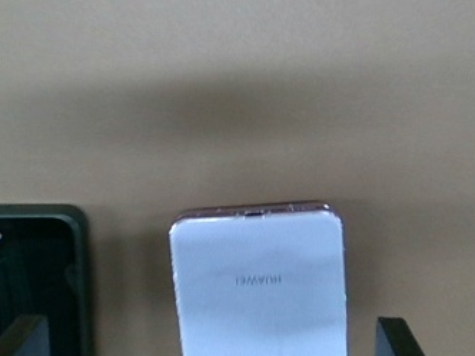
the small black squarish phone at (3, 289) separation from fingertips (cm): 12
